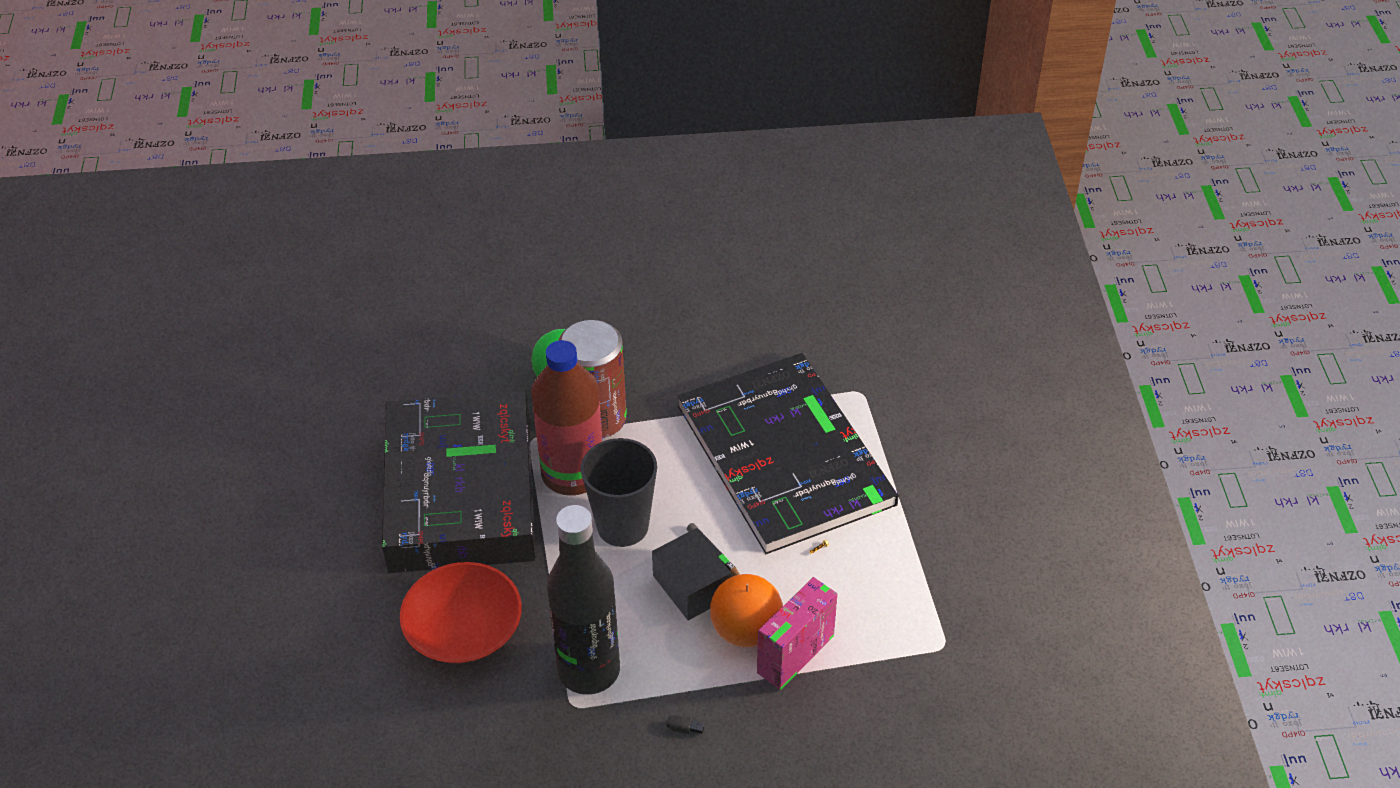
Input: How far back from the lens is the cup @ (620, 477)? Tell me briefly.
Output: About 1.78 meters from the camera.
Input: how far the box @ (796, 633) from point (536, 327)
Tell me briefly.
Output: The distance is about 0.54 meters.
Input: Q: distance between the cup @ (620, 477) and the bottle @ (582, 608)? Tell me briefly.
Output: Somewhere around 0.25 meters.
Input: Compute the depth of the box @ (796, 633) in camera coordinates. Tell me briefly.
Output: Roughly 1.62 meters from the viewpoint.
